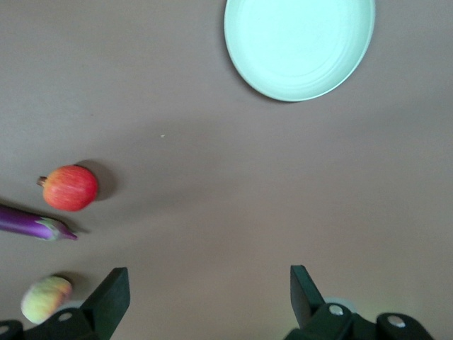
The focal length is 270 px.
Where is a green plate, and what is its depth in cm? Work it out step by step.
Pixel: (299, 44)
Edges: (228, 51), (366, 51)
Size in pixels = 366 - 228 = 138 px
True size ≈ 21.3 cm
Depth = focal length · true size / size in pixels = 270 · 21.3 / 138 = 41.7 cm
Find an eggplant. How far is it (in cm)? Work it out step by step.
Pixel: (28, 222)
Edges: (34, 236), (40, 215)
Size in pixels = √((40 - 34)² + (236 - 215)²) = 22 px
True size ≈ 3.7 cm
Depth = focal length · true size / size in pixels = 270 · 3.7 / 22 = 45.4 cm
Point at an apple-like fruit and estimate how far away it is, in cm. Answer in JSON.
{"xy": [69, 187], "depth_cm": 42.6}
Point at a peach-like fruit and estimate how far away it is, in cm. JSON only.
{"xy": [45, 299], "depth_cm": 48.9}
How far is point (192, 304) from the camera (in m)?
0.577
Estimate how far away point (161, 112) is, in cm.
45.9
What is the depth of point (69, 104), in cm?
44.8
